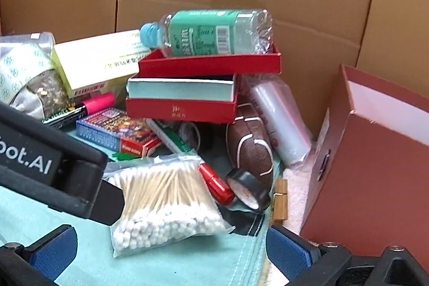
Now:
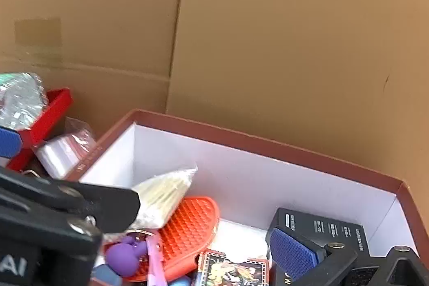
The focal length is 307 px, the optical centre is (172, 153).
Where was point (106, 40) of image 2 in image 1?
[310, 5]
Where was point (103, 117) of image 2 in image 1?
[297, 73]
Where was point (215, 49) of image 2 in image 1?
[397, 28]
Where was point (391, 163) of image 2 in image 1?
out of view
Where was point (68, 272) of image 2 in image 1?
on the gripper
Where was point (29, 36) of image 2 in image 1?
out of view
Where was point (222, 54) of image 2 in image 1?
[401, 33]
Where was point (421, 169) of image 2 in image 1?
out of view
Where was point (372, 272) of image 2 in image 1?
on the gripper
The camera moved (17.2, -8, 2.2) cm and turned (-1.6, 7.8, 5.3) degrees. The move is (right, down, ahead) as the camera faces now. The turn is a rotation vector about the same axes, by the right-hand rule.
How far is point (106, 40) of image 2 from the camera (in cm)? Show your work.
Same point in image 1: (310, 5)
Lens distortion: too large to triangulate
Depth ≈ 29.8 cm
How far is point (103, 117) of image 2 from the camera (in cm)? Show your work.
Same point in image 1: (297, 73)
Lens distortion: too large to triangulate
Depth ≈ 34.3 cm
